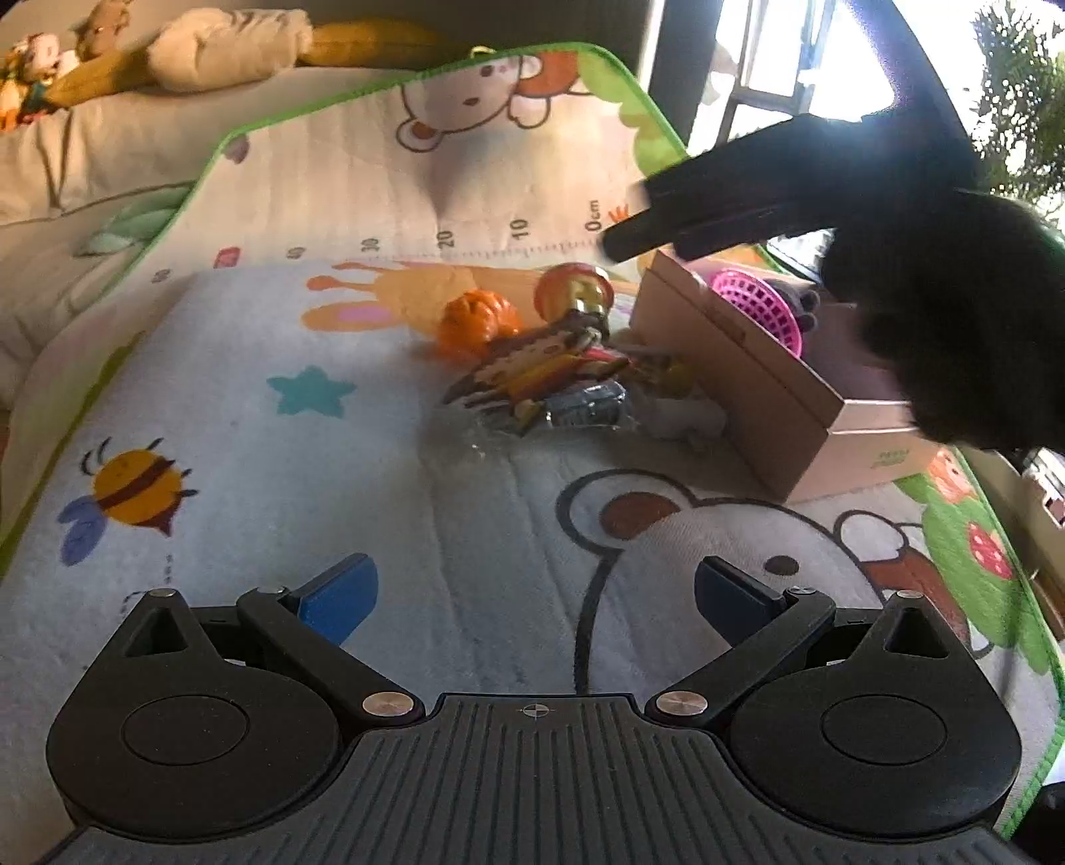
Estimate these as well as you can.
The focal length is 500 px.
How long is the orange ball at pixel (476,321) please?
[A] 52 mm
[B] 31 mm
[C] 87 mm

A

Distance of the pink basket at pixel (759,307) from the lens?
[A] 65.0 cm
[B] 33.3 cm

B

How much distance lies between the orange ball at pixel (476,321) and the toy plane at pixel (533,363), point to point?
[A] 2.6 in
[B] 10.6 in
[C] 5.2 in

A

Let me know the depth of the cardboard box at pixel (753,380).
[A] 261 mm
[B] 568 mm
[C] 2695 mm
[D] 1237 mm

A

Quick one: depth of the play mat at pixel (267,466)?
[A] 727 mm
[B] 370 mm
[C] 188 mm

C

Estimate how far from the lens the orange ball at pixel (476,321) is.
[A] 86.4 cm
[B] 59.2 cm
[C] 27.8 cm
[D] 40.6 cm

C

